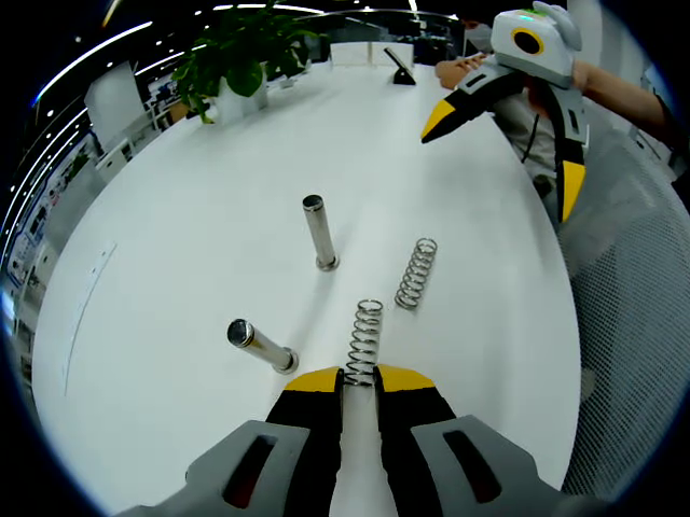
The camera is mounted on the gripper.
[INFO] point column 471, row 383 distance from point column 316, row 278 (inches): 5.0
[INFO] camera-to-point column 360, row 250 distance (inches): 6.8
[INFO] camera-to-point column 336, row 80 distance (inches): 23.7
[INFO] point column 316, row 278 distance from viewpoint (inches): 6.3
[INFO] depth reading for point column 507, row 427 (inches): 3.5
[INFO] point column 248, row 417/point column 406, row 122 closer to camera: point column 248, row 417
[INFO] point column 471, row 383 range from camera (inches): 4.4
